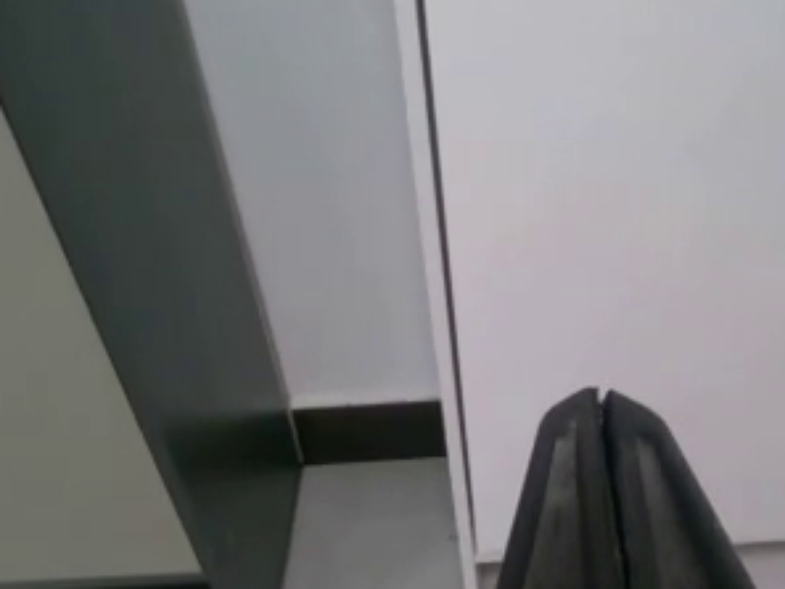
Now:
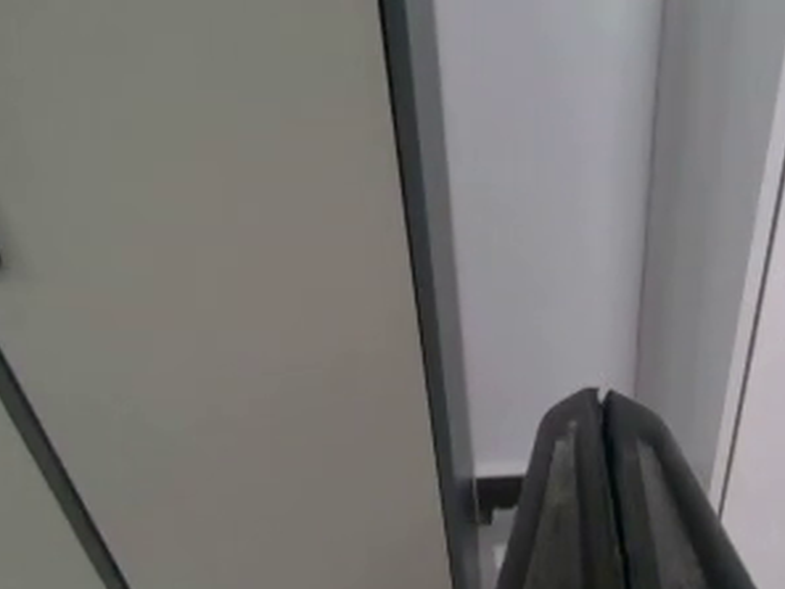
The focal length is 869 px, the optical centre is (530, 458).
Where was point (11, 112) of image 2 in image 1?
out of view
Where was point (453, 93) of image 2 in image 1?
out of view
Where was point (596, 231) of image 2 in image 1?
[368, 112]
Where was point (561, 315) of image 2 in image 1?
[349, 216]
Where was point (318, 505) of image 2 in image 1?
out of view
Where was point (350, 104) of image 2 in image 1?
out of view
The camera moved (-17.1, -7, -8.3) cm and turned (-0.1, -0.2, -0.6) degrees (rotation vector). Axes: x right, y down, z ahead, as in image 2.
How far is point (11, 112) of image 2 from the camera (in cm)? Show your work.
Match in image 1: out of view, so can't triangulate
Depth ~ 38.1 cm
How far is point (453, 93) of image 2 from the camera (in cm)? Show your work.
Match in image 1: out of view, so can't triangulate
Depth ~ 64.7 cm
